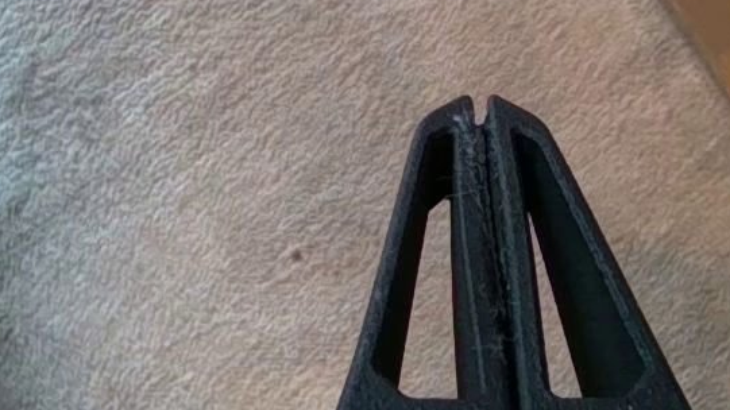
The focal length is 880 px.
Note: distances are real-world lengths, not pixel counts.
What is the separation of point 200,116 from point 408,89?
6.16 inches

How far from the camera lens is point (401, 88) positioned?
0.661m

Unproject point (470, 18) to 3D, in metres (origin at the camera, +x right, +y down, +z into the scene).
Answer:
(0.079, -0.141, 0.660)

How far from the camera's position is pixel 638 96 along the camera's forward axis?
657mm

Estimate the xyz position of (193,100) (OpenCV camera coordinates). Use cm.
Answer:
(-12.8, -7.8, 66.4)

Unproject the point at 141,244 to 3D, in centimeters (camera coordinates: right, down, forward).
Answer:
(-16.6, 3.0, 66.2)

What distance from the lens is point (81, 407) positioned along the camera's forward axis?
2.172 feet

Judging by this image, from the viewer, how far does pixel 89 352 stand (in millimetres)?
662

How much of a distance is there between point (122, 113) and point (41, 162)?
0.070 metres

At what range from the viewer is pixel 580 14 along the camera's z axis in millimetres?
659

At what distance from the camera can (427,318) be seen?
0.626m

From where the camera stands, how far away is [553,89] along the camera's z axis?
0.658m

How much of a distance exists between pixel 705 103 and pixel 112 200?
0.451 meters

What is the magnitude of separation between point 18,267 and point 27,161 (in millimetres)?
79

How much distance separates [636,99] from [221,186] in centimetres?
31.8

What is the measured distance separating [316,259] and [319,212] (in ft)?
0.115

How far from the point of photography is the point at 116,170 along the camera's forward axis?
0.664 m

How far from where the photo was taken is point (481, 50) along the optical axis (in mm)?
660
